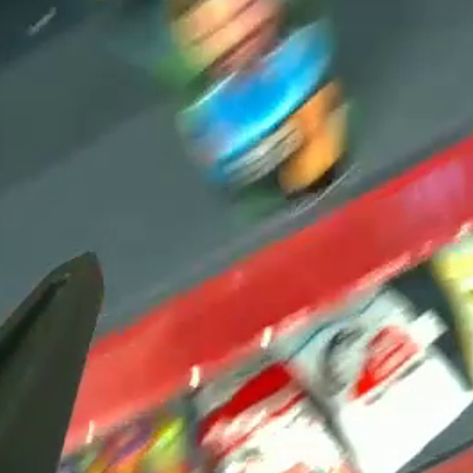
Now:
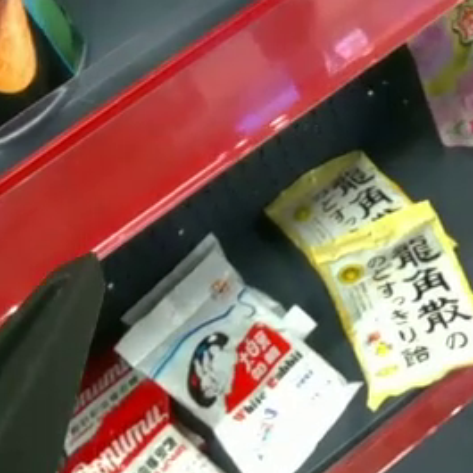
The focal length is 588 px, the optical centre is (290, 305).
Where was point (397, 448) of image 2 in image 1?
out of view
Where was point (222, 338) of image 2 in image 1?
[356, 333]
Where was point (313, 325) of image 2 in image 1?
[437, 335]
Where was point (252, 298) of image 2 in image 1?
[386, 303]
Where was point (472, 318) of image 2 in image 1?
out of view
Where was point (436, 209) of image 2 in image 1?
out of view
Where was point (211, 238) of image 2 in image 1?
hidden
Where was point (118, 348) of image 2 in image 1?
hidden
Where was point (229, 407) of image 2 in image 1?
[354, 396]
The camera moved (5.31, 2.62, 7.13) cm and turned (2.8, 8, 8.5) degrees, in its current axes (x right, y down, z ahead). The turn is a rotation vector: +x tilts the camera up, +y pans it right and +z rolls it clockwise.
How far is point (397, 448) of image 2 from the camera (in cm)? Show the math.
Match in image 1: out of view, so can't triangulate
Depth by eye ≈ 55.6 cm
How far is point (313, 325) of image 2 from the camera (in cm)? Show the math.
Match in image 1: (437, 335)
Lens distortion: small
Corrected for the turn = (437, 335) rotated by (-2.8, -8, -8.5) degrees = (358, 347)
Disparity in x = 358 - 313 = 45 px
Pixels from centre = 358 - 290 = 68 px
Depth = (focal length · move right - pixels from centre · move ahead) / disparity = (588 · 5.31 - 68 · 7.13) / 45 = (3122.28 - 484.84) / 45 = 2637.44 / 45 = 58.6 cm
